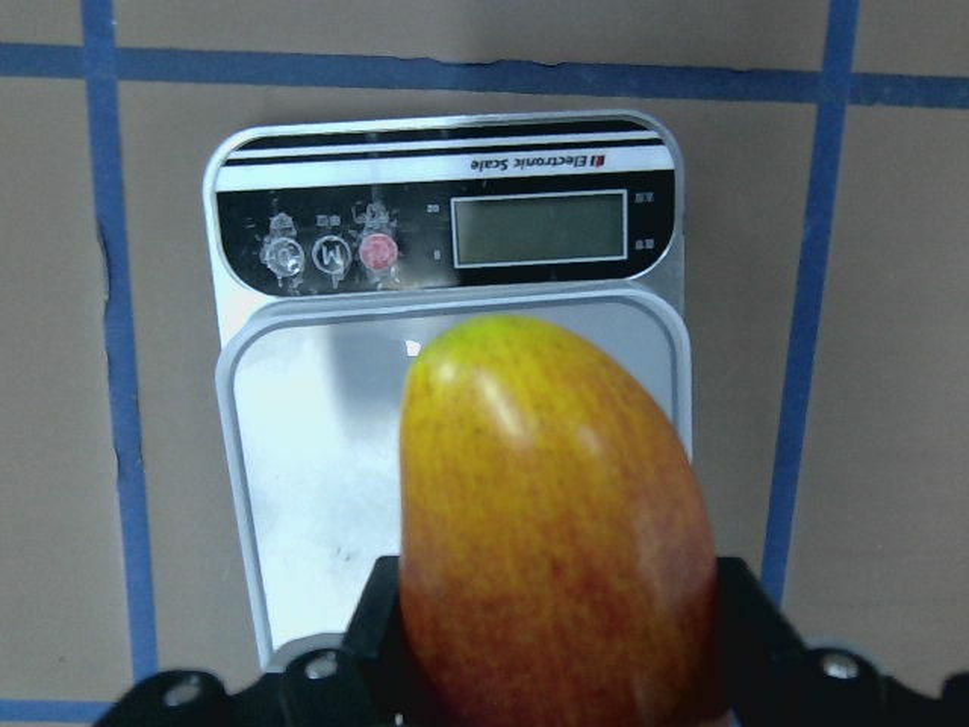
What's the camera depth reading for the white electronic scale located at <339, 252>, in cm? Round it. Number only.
22
